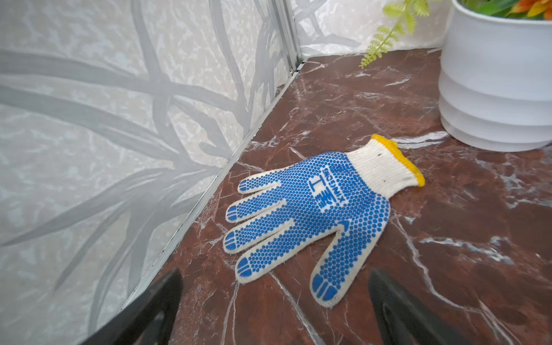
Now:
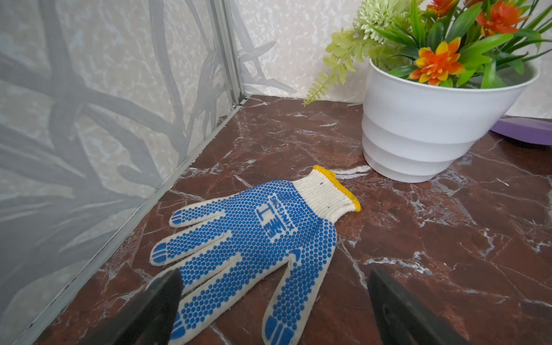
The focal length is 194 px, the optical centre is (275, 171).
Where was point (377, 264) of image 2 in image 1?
[436, 244]
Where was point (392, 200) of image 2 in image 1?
[472, 174]
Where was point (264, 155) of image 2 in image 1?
[319, 126]
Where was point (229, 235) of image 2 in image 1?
[284, 202]
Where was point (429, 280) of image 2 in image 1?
[508, 270]
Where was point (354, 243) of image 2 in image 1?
[411, 220]
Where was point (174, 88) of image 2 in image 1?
[234, 67]
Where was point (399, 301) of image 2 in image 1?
on the gripper
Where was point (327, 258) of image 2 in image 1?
[376, 232]
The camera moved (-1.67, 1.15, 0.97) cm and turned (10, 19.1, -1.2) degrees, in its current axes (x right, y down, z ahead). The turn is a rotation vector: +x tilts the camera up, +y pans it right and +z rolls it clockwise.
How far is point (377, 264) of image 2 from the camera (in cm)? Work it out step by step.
In image 1: (436, 244)
Lens distortion: small, but non-square pixels can throw off triangulation
Estimated depth ≈ 17.7 cm
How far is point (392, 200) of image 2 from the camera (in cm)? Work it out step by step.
In image 1: (472, 174)
Lens distortion: small
Without the rotation = (472, 174) rotated by (-10, -19.1, 1.2) degrees = (373, 207)
Shift in x = 373 - 392 = -19 px
Pixels from centre = 373 - 275 = 98 px
Depth = (focal length · move right - pixels from centre · move ahead) / shift = (194 · (-1.67) - 98 · 0.97) / (-19) = (-323.98 - 95.06) / (-19) = -419.04 / (-19) = 22.1 cm
